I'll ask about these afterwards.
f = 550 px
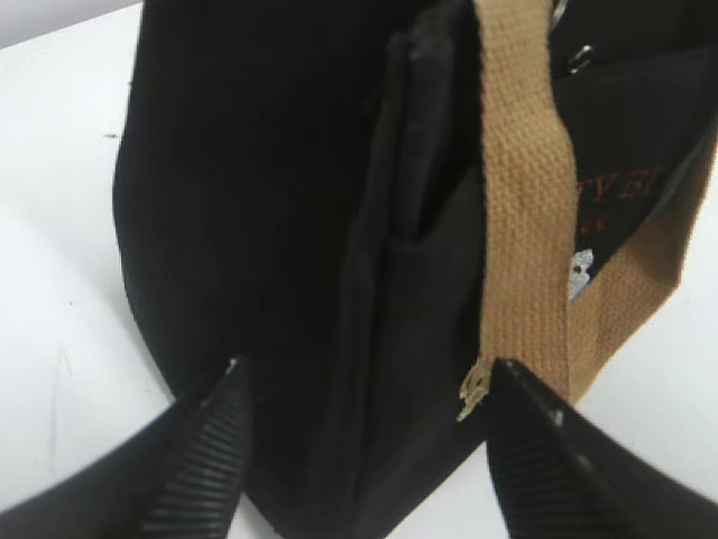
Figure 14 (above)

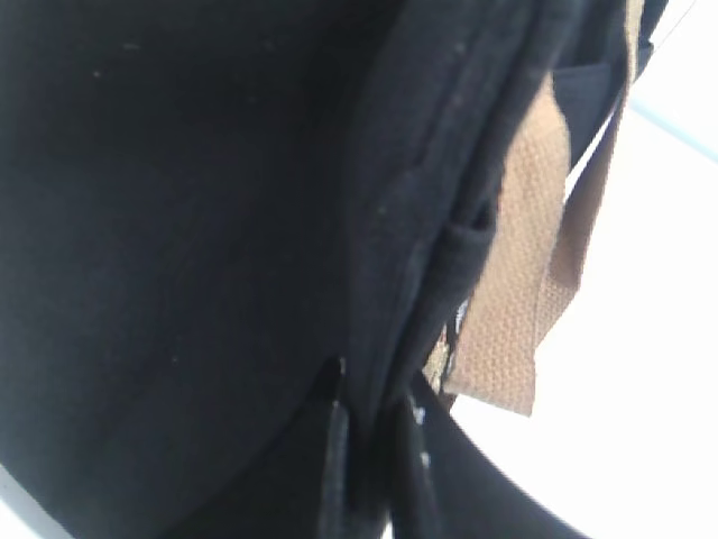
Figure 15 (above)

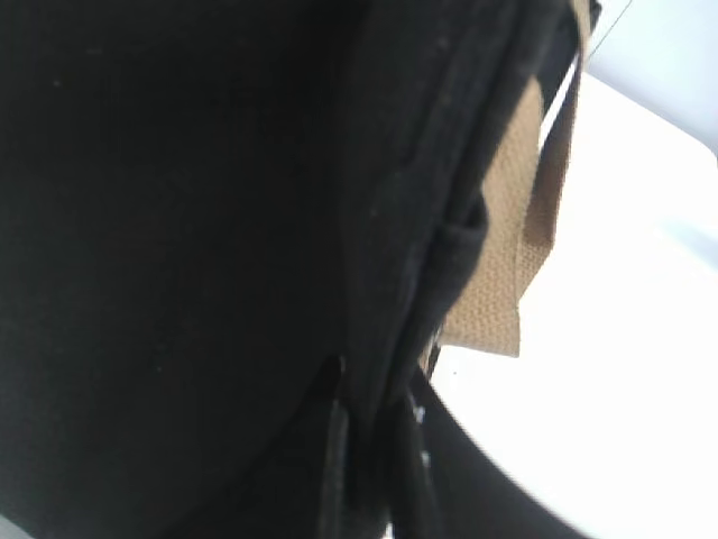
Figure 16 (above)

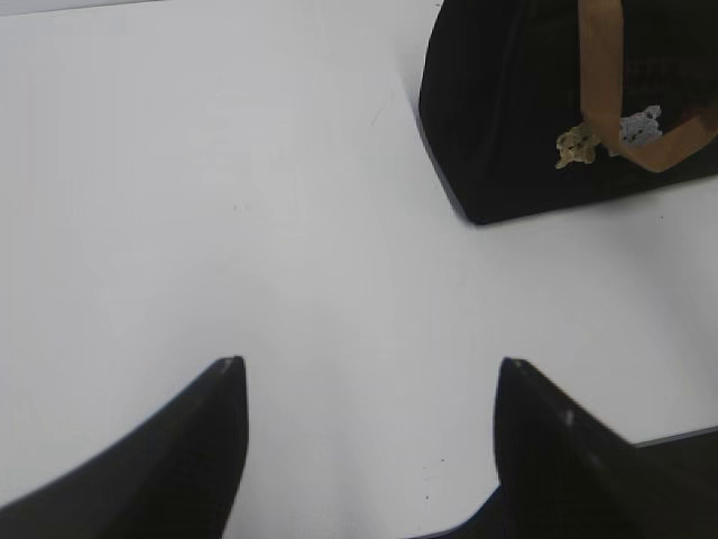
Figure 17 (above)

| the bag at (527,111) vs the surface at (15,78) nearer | bag at (527,111) |
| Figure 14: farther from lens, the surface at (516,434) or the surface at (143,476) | surface at (516,434) |
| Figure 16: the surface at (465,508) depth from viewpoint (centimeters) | 6.7 |
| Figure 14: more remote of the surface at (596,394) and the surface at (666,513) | surface at (596,394) |
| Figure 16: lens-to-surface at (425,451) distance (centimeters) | 8.1 |
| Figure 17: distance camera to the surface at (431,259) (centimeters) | 38.3 |
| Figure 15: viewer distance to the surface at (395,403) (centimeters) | 9.6 |
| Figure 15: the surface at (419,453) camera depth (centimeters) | 8.1 |
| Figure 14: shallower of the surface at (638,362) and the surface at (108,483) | surface at (108,483) |
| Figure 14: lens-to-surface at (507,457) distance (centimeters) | 10.5 |
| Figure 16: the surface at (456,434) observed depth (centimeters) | 8.7 |
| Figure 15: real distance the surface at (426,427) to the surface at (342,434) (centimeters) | 1.3 |
